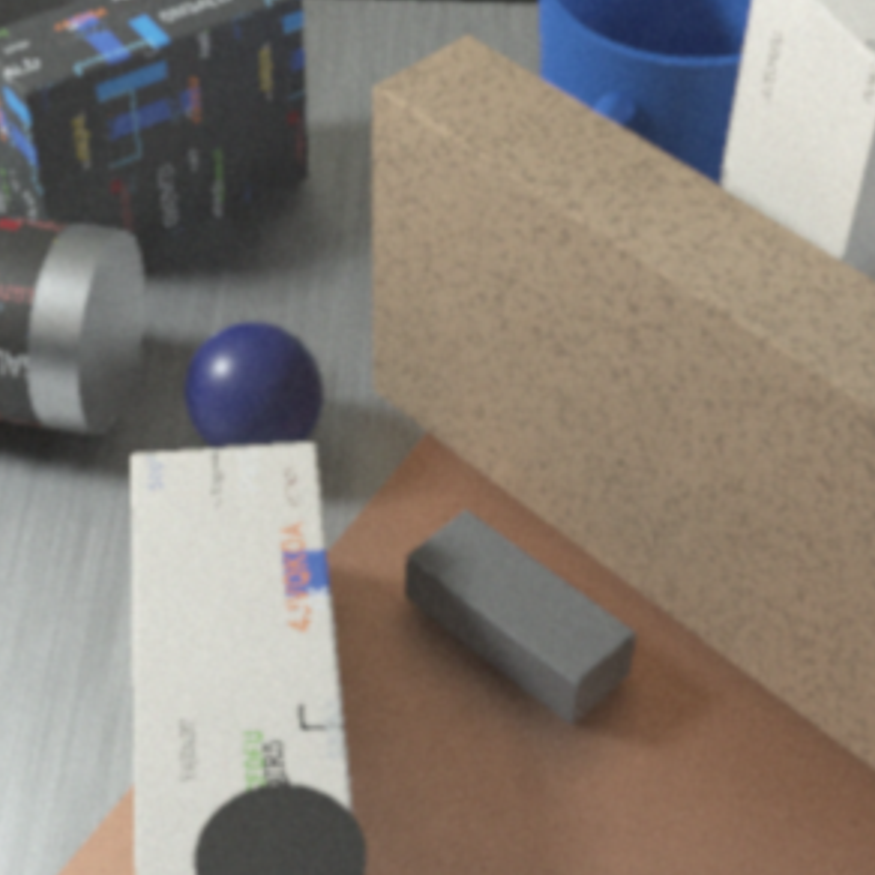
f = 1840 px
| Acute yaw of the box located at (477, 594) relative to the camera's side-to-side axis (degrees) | 44 |
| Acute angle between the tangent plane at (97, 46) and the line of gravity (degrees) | 89 |
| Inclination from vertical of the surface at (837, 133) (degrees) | 0 |
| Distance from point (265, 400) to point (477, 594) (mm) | 88 |
